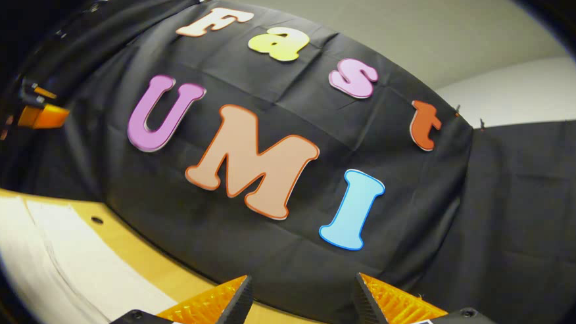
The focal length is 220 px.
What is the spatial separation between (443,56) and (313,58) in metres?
2.172

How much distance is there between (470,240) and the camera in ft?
1.965

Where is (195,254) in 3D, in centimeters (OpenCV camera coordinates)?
(-33.3, 35.2, 62.3)

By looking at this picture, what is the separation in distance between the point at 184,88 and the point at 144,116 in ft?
0.582

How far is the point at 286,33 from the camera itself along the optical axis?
2.431 ft

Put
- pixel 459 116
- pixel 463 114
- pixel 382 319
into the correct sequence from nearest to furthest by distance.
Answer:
1. pixel 382 319
2. pixel 459 116
3. pixel 463 114

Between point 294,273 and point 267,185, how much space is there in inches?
13.93

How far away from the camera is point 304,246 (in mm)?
635

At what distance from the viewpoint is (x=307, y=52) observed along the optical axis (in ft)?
2.464

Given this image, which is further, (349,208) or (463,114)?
(463,114)

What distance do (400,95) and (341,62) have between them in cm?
31.1

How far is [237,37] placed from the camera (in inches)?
27.31

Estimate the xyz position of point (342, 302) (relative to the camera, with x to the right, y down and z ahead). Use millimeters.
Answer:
(196, 587, 599)

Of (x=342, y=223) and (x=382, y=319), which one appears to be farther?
(x=342, y=223)

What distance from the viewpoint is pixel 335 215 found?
2.186ft

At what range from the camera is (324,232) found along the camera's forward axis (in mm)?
649

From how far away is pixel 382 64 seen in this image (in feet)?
2.715

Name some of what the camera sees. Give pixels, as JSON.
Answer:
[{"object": "cloth", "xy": [78, 274]}]
